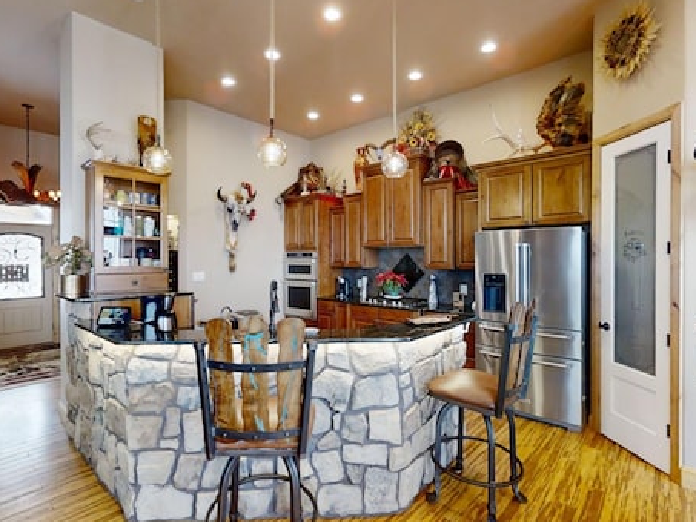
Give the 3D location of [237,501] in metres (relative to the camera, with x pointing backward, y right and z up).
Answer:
(-2.07, -0.56, -1.22)

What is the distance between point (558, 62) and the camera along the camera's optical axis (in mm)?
4261

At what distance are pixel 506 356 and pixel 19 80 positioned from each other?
238 inches

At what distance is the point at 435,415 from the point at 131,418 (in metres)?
1.82

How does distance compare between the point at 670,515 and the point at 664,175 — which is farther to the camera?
the point at 664,175

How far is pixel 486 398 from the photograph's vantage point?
2.19 meters

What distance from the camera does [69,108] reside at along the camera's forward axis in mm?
3419

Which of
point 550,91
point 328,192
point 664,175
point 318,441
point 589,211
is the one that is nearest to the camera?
point 318,441

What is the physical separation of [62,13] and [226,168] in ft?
8.31

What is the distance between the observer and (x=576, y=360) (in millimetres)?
3541

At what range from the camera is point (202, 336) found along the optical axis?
7.32ft

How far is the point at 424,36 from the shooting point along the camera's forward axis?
380 centimetres

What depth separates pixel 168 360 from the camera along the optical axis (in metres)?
2.21

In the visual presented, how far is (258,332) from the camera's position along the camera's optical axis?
1.66 meters

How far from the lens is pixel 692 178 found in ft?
8.75

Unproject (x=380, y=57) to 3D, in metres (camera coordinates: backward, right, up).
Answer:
(-4.20, 0.32, 2.09)

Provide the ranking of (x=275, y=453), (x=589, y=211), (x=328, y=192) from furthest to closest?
1. (x=328, y=192)
2. (x=589, y=211)
3. (x=275, y=453)

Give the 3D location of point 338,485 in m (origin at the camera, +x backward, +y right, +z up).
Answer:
(-2.32, -0.06, -1.27)

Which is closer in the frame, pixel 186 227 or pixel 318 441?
pixel 318 441

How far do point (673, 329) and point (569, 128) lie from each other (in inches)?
78.3

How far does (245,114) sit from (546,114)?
12.6 ft

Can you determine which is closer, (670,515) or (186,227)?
(670,515)

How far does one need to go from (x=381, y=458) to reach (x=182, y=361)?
124 centimetres
